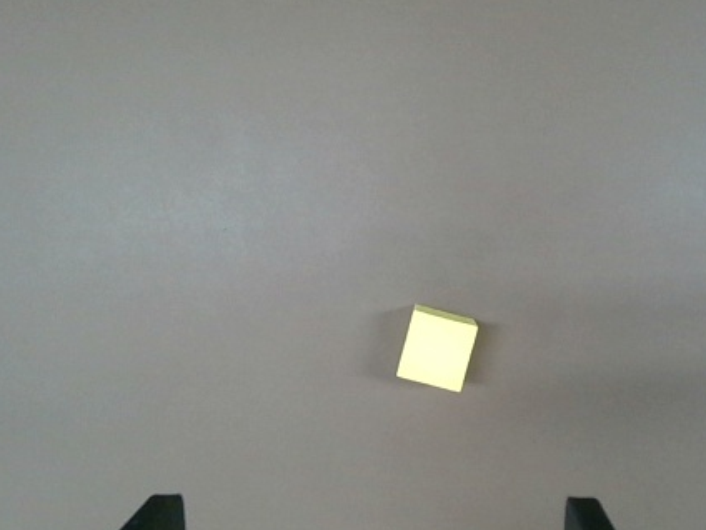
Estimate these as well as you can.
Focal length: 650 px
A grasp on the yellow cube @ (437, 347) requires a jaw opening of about 60 mm.
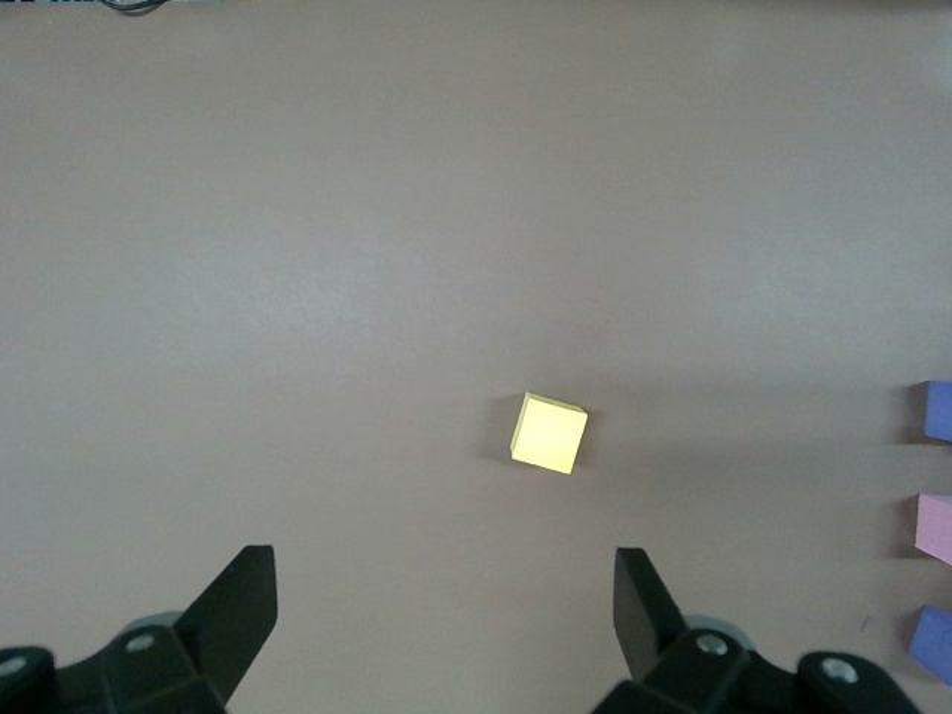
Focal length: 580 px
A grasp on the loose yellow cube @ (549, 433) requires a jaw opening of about 66 mm.
